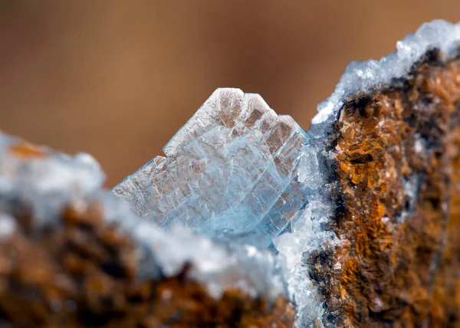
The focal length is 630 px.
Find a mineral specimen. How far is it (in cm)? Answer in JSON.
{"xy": [225, 172], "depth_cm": 3.2}
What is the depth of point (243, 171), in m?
0.032
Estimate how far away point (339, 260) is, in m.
0.030
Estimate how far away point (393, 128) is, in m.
0.028
